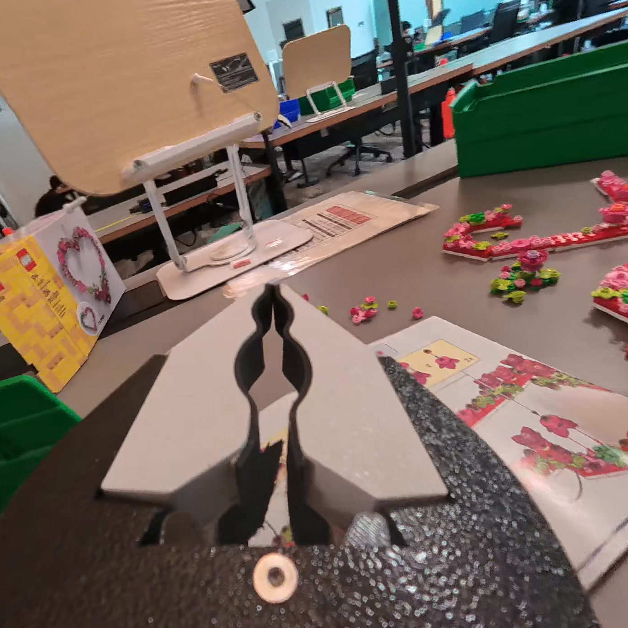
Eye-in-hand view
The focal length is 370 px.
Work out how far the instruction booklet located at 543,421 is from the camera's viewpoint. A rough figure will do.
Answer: 0.22 m.
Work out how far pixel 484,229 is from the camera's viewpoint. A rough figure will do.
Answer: 0.43 m.
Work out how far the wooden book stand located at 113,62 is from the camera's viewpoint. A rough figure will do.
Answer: 0.40 m.
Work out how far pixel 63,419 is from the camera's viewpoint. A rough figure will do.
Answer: 0.20 m.
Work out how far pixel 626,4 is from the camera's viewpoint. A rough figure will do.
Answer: 3.27 m.
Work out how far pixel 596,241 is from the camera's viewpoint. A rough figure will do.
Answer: 0.36 m.
